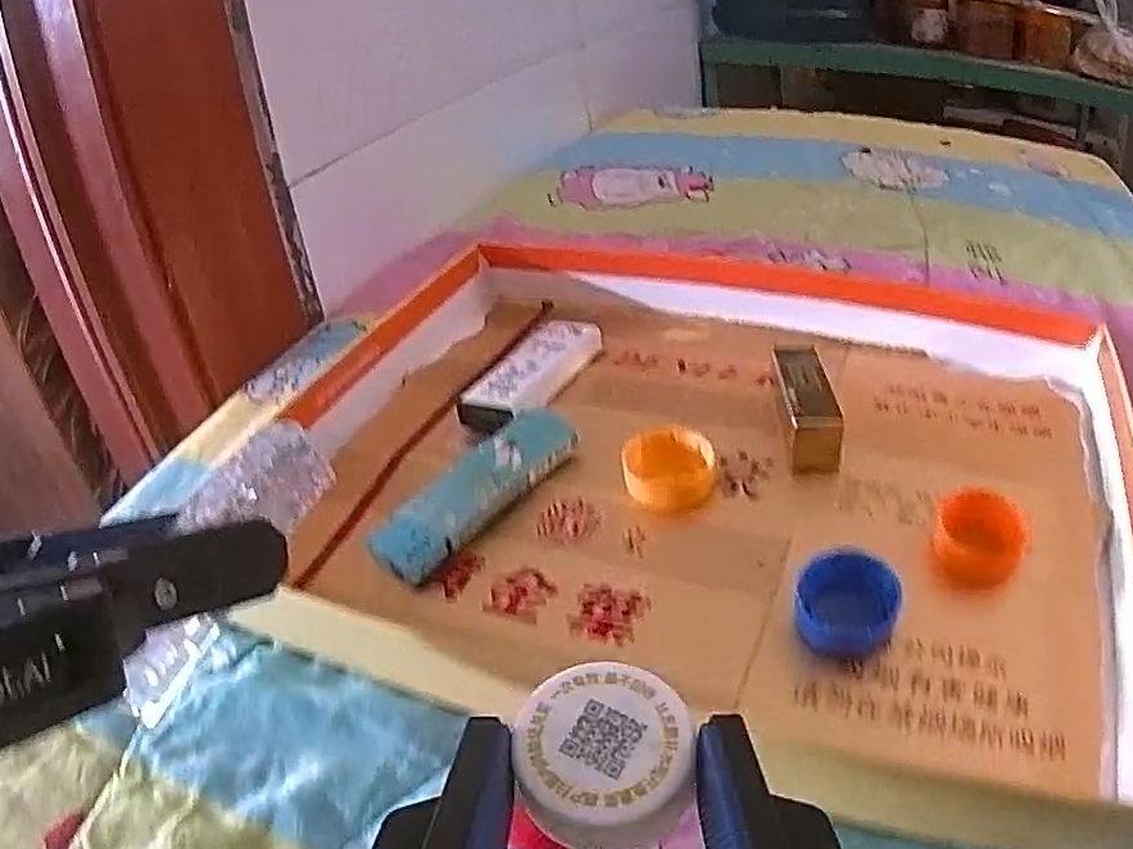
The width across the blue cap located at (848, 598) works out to 3 cm.
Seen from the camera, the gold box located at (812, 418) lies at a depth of 26 cm.
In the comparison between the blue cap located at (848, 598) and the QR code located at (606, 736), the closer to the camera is the QR code.
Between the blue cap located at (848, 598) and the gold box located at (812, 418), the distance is 7 cm.
